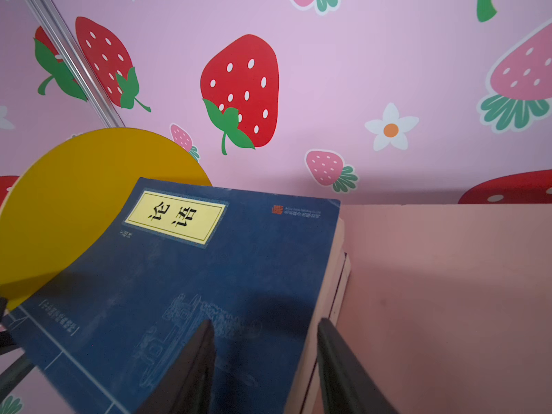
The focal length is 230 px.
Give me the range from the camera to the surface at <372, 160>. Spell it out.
Three hundred sixty-three millimetres
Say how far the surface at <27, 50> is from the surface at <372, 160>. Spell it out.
Seven hundred forty-six millimetres
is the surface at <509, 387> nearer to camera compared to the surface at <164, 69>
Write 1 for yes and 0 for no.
1
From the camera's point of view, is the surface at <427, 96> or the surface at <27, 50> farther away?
The surface at <27, 50>
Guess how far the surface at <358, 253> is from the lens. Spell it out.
One hundred sixty-eight millimetres
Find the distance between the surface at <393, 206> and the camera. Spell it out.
One hundred ninety-five millimetres
